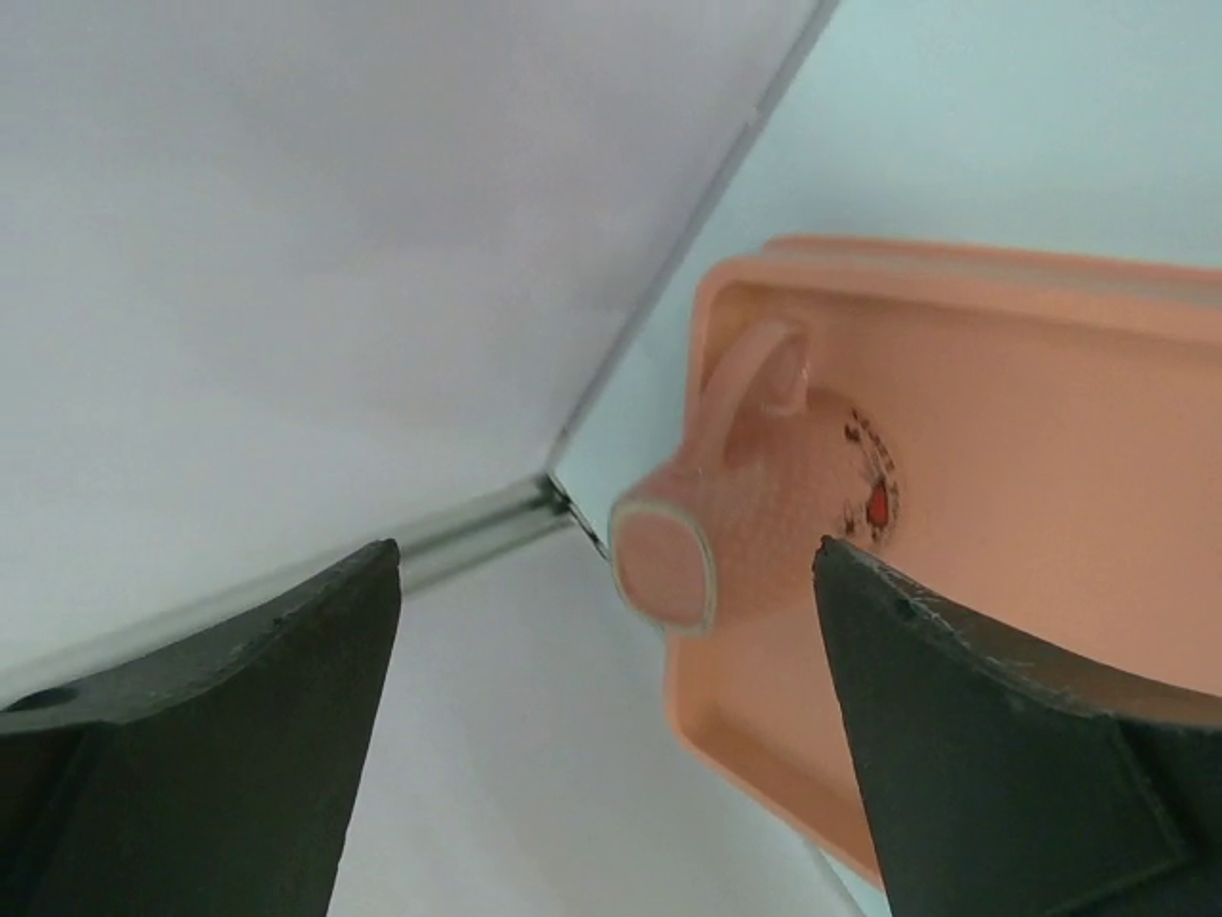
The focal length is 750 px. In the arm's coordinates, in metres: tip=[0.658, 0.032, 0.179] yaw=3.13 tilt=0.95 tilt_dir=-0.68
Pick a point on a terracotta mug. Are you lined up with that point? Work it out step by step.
Terracotta mug: pixel (778, 467)
Going straight down, the gripper lands at: (934, 414)
Offset right in the picture: about -0.022 m
Offset up in the picture: about -0.010 m
Picture right, in the arm's axes = (cos(yaw), sin(yaw)) = (cos(3.13), sin(3.13)) = (-1.000, 0.012)
Picture up, in the arm's axes = (-sin(yaw), cos(yaw)) = (-0.012, -1.000)
Move = offset right * picture right + offset up * picture up = -0.022 * (-1.000, 0.012) + (-0.010) * (-0.012, -1.000) = (0.022, 0.010) m
Goal = tip + move = (0.658, 0.032) + (0.022, 0.010) = (0.680, 0.042) m
Distance to move = sqrt(0.022^2 + 0.010^2) = 0.024 m
Lined up (within 0.02 m)? 0.024 >= 0.02, so no
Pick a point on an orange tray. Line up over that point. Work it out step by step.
Orange tray: pixel (1041, 390)
Going straight down, the gripper lands at: (934, 414)
Offset right in the picture: about 0.029 m
Offset up in the picture: about 0.013 m
Picture right, in the arm's axes = (cos(yaw), sin(yaw)) = (cos(3.13), sin(3.13)) = (-1.000, 0.012)
Picture up, in the arm's axes = (-sin(yaw), cos(yaw)) = (-0.012, -1.000)
Move = offset right * picture right + offset up * picture up = 0.029 * (-1.000, 0.012) + 0.013 * (-0.012, -1.000) = (-0.029, -0.013) m
Goal = tip + move = (0.658, 0.032) + (-0.029, -0.013) = (0.629, 0.019) m
Distance to move = sqrt((-0.029)^2 + (-0.013)^2) = 0.032 m
Lined up already (within 0.02 m)? 0.032 >= 0.02, so no
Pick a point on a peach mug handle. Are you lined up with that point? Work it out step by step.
Peach mug handle: pixel (701, 453)
Going straight down, the gripper lands at: (934, 414)
Offset right in the picture: about -0.036 m
Offset up in the picture: about -0.004 m
Picture right, in the arm's axes = (cos(yaw), sin(yaw)) = (cos(3.13), sin(3.13)) = (-1.000, 0.012)
Picture up, in the arm's axes = (-sin(yaw), cos(yaw)) = (-0.012, -1.000)
Move = offset right * picture right + offset up * picture up = -0.036 * (-1.000, 0.012) + (-0.004) * (-0.012, -1.000) = (0.036, 0.004) m
Goal = tip + move = (0.658, 0.032) + (0.036, 0.004) = (0.694, 0.036) m
Distance to move = sqrt(0.036^2 + 0.004^2) = 0.036 m
Lined up (within 0.02 m)? 0.036 >= 0.02, so no
